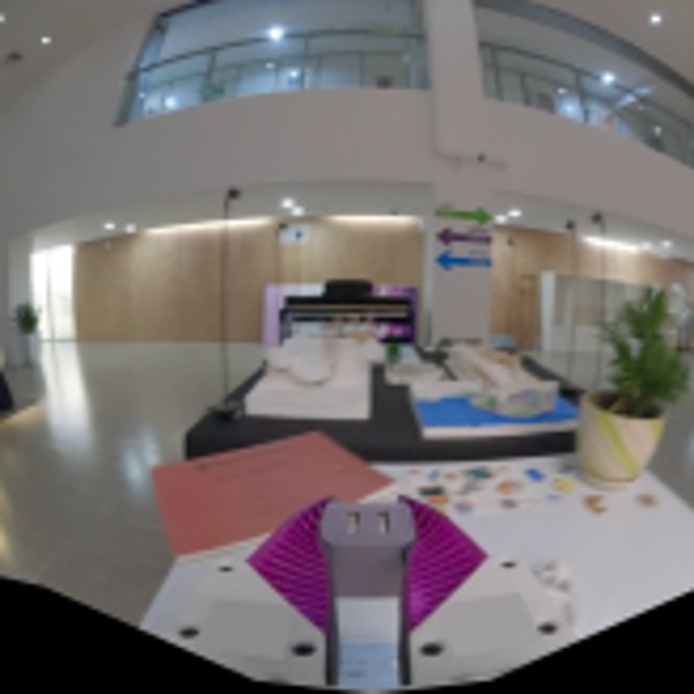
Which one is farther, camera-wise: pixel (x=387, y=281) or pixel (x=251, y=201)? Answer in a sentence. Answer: Pixel (x=387, y=281) is the farther one.
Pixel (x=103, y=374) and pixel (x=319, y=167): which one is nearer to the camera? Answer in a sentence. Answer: I'd say pixel (x=319, y=167).
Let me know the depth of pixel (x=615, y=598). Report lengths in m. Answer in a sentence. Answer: It's 0.27 metres away.
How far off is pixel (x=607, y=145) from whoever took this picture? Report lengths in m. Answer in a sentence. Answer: That's 3.06 metres.
